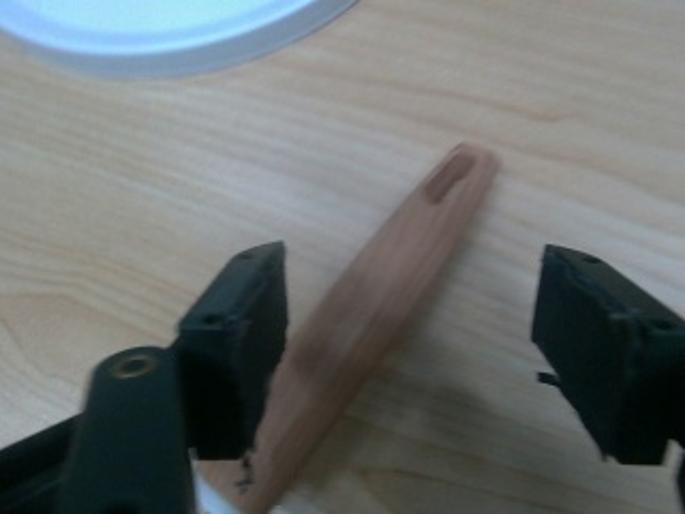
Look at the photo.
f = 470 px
Depth check: which is nearer the camera, the spot at pixel column 510, row 345 or the spot at pixel column 140, row 416?
spot at pixel column 140, row 416
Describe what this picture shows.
A robot gripper's two black fingers are on either side of a brown wooden handle with a slot near its end, on a light wood-grain surface with part of a pale round object at the top left.
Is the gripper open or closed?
The gripper is open, with a wide gap between its two black fingers.
The spot at pixel column 146, row 234 or the spot at pixel column 317, row 356: which one is farther away from the camera?
spot at pixel column 146, row 234
Tell me how much more distant the spot at pixel column 307, row 273 is than the spot at pixel column 242, row 373. In cm, please.
7.5
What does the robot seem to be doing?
Reaching to grasp a wooden-handled utensil
